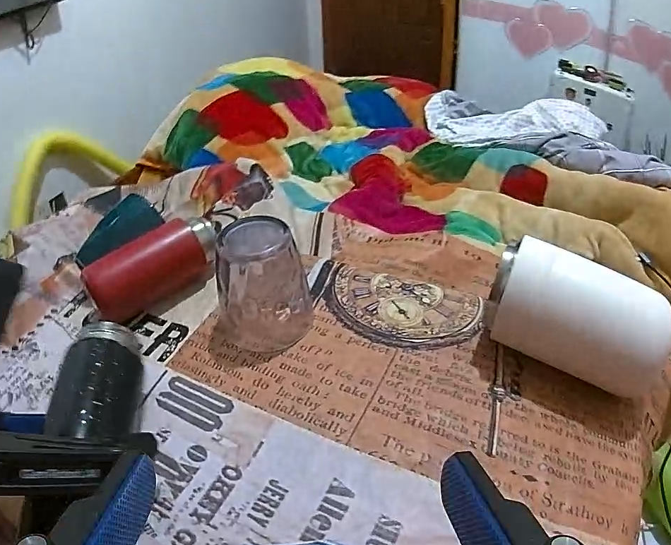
Operator: What's the straight distance from the table near <378, 444> over to the colourful quilt near <307, 113>? In cm, please. Leave out the unit.
Robot: 78.9
Operator: What's the straight distance from the flask near <92, 385> over to the surface at <399, 241>? In cm, please. Leave out the unit.
Robot: 42.7
Operator: What's the straight distance from the surface at <371, 7> over to the surface at <180, 121>? In cm, please. Leave out the unit.
Robot: 220.8
Operator: What's the straight distance from the surface at <145, 253> over to the surface at <529, 164>? In cm, please. Leave out the unit.
Robot: 65.7
Operator: What's the straight distance from the surface at <352, 425> over to the surface at <164, 390>? In cm, please. Leave out the unit.
Robot: 14.3
Operator: Is it the colourful quilt near <307, 113> or the surface at <529, 164> that's closer to the camera?
Robot: surface at <529, 164>
Operator: How far is the table near <378, 444> from where the picture was taken? In cm, please. Leave out the unit.
Robot: 26.5
